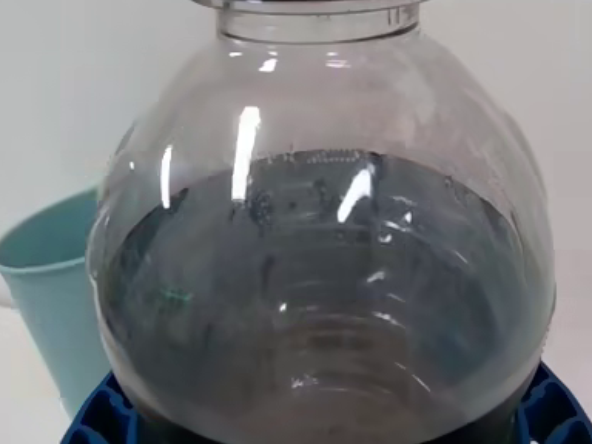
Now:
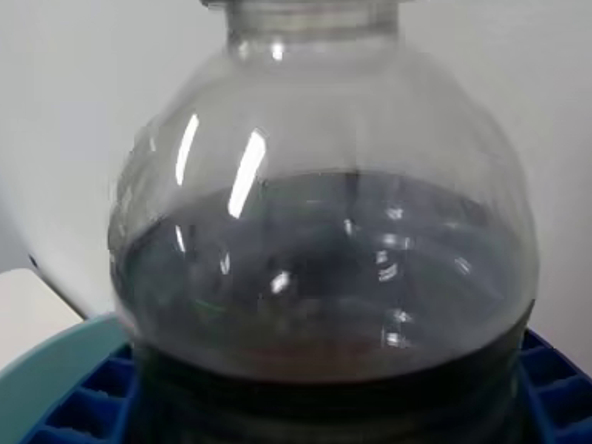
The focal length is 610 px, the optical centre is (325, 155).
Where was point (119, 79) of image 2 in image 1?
[57, 51]
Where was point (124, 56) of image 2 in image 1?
[61, 32]
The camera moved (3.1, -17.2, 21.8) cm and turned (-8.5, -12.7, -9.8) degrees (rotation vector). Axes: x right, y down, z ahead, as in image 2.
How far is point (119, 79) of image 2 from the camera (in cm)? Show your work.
In image 1: (57, 51)
Lens distortion: small
Corrected for the turn = (57, 51) rotated by (8.5, 12.7, 9.8) degrees = (226, -67)
Disparity in y = -67 - 79 = -146 px
Pixels from centre = -67 - 155 = -222 px
Depth = (focal length × move down - pixels from centre × move ahead) / disparity = (610 × (-17.2) - (-222) × 21.8) / (-146) = (-10492 - (-4839.6)) / (-146) = -5652.4 / (-146) = 38.7 cm
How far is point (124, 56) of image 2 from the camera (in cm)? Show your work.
In image 1: (61, 32)
Lens distortion: small
Corrected for the turn = (61, 32) rotated by (8.5, 12.7, 9.8) degrees = (232, -86)
Disparity in y = -86 - 56 = -142 px
Pixels from centre = -86 - 155 = -241 px
Depth = (focal length × move down - pixels from centre × move ahead) / disparity = (610 × (-17.2) - (-241) × 21.8) / (-142) = (-10492 - (-5253.8)) / (-142) = -5238.2 / (-142) = 36.9 cm
